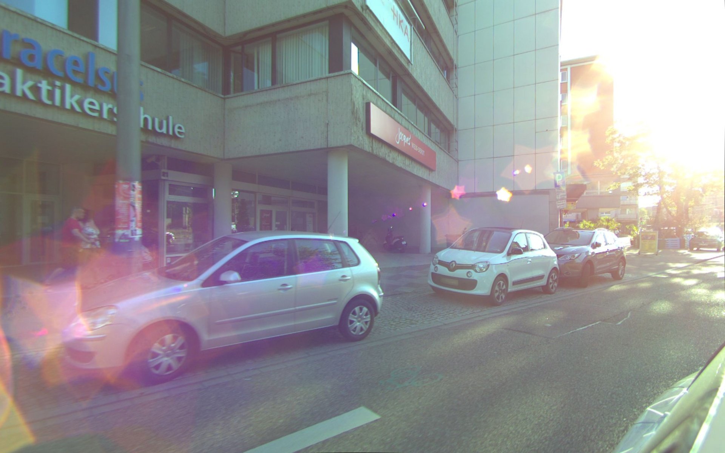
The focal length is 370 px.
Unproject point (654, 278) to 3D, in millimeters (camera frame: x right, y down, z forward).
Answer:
(9243, 1693, 11673)

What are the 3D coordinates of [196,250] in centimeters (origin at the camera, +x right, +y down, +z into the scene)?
(-214, 36, 497)

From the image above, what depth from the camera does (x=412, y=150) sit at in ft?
47.8

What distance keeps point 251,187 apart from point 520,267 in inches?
427

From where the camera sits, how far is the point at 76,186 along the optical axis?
43.5ft

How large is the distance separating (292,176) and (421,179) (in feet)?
20.4

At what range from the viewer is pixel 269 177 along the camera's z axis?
16.5 meters

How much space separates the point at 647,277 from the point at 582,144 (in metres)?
42.3

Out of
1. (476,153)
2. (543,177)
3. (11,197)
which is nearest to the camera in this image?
(11,197)

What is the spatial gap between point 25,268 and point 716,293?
18.7 meters

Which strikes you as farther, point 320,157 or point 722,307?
point 320,157

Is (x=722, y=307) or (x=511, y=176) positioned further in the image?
(x=511, y=176)

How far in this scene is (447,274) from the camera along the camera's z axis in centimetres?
800

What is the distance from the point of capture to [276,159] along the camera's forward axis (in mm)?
12778

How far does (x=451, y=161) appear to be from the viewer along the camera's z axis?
71.5 ft

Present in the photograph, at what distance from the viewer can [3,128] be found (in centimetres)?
879

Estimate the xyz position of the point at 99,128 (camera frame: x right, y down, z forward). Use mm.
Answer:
(-6123, -2142, 8893)

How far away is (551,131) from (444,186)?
22.1ft

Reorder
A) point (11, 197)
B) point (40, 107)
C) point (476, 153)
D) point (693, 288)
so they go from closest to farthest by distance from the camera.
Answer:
point (40, 107) → point (693, 288) → point (11, 197) → point (476, 153)

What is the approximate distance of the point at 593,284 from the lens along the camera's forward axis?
10.3 metres

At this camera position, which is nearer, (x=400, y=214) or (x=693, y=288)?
(x=693, y=288)

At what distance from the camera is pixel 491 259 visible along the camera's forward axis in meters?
7.58

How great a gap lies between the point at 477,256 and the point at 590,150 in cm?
4886
